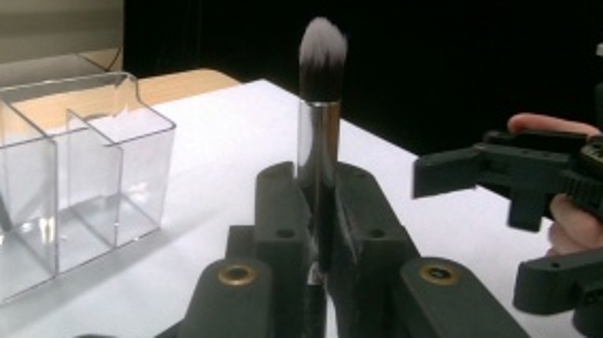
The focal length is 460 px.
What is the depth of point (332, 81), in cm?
8.6
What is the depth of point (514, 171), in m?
0.252
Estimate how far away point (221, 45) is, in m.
1.420
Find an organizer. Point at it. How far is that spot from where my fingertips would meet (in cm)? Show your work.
Where the fingertips would meet: at (307, 202), depth ≈ 11.4 cm
Organizer: at (47, 196), depth ≈ 24.2 cm
Ahead = object depth - fingertip depth = 24.2 - 11.4 = 12.8 cm
Right of the fingertips ≈ -12.6 cm
Down from the fingertips ≈ 0.5 cm
Total distance = √(ahead² + right² + down²) = √(12.8² + (-12.6)² + 0.5²) = 18.0 cm
